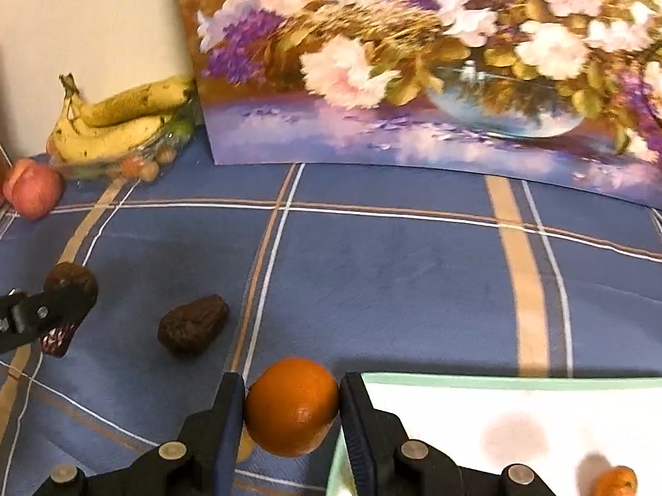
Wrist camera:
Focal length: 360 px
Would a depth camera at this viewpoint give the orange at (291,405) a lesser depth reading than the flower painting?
Yes.
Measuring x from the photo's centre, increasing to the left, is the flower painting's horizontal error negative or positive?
Negative.
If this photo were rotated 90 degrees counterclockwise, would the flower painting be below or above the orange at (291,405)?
Above.
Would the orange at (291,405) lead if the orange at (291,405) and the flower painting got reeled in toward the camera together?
Yes.
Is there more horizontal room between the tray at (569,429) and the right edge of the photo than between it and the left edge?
No.
